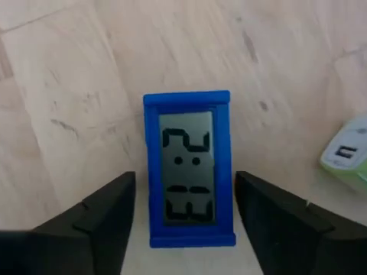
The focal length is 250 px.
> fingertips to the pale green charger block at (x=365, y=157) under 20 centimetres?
Yes.
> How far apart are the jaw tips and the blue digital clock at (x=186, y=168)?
14 millimetres.
